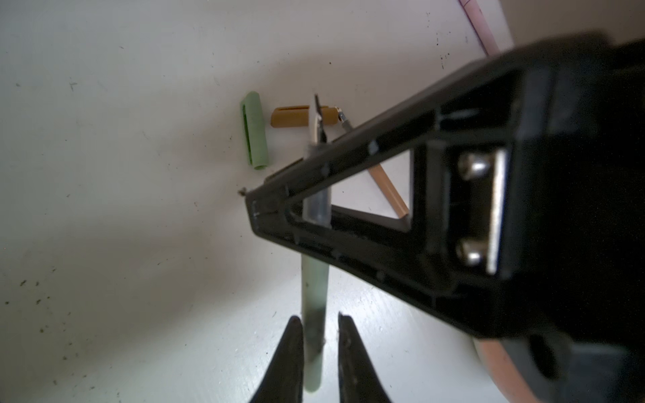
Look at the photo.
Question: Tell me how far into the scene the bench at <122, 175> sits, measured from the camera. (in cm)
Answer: 15.8cm

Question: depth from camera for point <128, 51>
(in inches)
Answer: 6.7in

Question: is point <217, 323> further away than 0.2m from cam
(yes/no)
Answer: no

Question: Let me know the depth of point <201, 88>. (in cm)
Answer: 18.0cm

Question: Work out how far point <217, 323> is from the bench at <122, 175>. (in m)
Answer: 0.119m

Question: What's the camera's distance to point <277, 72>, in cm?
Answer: 19.8cm

